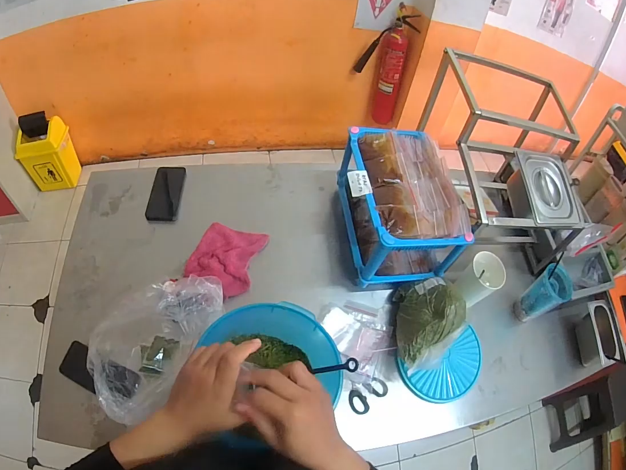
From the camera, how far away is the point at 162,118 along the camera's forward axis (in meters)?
1.687

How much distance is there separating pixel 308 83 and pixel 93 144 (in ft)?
4.183

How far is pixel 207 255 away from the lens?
712 mm

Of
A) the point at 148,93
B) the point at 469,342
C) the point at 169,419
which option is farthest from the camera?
the point at 148,93

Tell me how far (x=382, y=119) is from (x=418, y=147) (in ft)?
3.977

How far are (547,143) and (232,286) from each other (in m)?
3.188

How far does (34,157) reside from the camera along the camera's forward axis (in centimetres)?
140.4

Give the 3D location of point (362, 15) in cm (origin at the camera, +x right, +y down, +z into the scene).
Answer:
(27.8, -101.5, 140.0)

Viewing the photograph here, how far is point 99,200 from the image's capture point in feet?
2.490

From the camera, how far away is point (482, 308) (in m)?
0.813

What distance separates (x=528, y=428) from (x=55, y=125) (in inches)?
115.34

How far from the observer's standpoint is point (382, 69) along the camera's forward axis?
1.610 metres

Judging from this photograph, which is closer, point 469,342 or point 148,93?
point 469,342

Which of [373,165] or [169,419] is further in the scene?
[373,165]

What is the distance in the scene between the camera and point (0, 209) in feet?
4.480

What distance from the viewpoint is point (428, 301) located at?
647 mm

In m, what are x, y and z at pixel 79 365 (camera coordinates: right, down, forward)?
(-0.444, 0.262, 0.537)

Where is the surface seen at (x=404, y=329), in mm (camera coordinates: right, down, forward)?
(190, 187, 672)

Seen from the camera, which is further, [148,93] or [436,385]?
[148,93]

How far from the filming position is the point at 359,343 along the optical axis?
2.157 ft

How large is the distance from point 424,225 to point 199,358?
45.2 cm

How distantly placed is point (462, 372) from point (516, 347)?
0.194 meters

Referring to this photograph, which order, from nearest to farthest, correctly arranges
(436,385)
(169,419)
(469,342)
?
(169,419) < (436,385) < (469,342)
